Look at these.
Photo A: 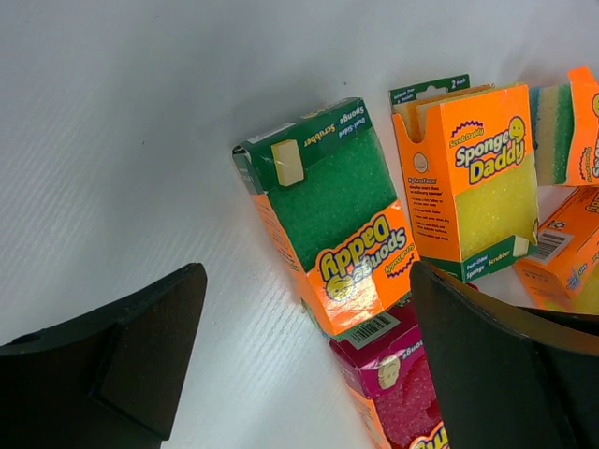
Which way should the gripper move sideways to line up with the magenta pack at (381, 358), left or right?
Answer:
right
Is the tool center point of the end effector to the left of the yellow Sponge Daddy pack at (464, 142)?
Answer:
Yes.
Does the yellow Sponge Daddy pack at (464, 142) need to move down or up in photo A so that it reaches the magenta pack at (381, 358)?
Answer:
down
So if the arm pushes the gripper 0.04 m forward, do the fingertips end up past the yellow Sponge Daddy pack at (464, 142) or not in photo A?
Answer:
No.
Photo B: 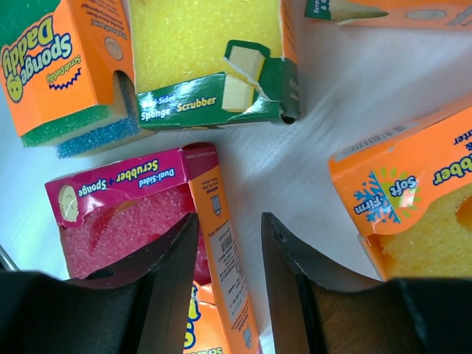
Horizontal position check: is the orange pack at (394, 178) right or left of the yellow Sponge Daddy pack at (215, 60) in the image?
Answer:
right
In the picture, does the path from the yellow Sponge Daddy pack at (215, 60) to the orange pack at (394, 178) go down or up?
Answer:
down
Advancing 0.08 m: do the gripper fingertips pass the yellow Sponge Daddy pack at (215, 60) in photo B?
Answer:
Yes.
